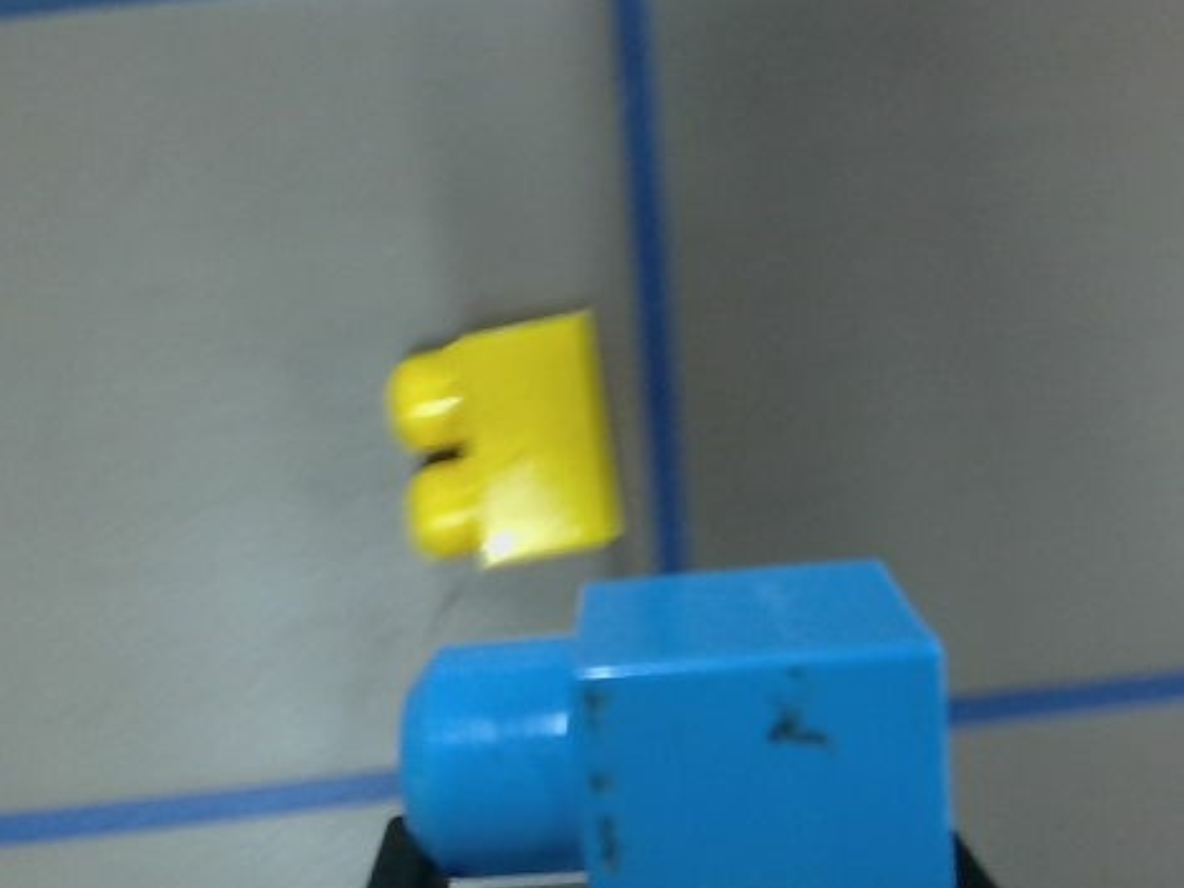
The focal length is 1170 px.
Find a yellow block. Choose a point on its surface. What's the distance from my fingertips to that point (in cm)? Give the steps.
Where the fingertips would meet: pixel (682, 865), depth ~ 16.0 cm
Yellow block: pixel (502, 403), depth ~ 32.4 cm
Ahead = object depth - fingertip depth = 32.4 - 16.0 = 16.4 cm
Right of the fingertips ~ -3.7 cm
Down from the fingertips ~ -6.9 cm
Distance = sqrt(ahead**2 + right**2 + down**2) = sqrt(16.4**2 + (-3.7)**2 + (-6.9)**2) = 18.2 cm
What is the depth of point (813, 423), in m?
0.348
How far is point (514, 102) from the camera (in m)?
0.336
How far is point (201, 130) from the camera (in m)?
0.334
